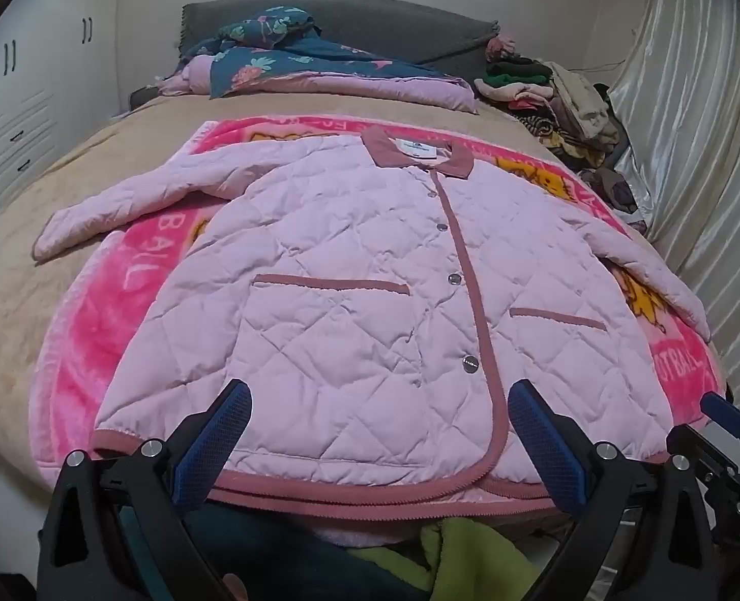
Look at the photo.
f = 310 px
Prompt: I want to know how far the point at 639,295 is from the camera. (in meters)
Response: 0.382 m.

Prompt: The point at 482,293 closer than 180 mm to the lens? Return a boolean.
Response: false

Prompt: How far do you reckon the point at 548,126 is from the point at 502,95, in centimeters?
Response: Somewhere around 32.6 cm.

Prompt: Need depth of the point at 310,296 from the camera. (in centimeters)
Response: It's about 26.4 cm away.

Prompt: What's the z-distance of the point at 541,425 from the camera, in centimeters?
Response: It's about 7.9 cm away.

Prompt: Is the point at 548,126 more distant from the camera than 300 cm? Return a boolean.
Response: false

